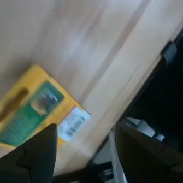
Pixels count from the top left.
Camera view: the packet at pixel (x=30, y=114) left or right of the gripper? Left, that's it.
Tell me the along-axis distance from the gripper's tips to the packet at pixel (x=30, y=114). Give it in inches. Around 1.6 in to go.
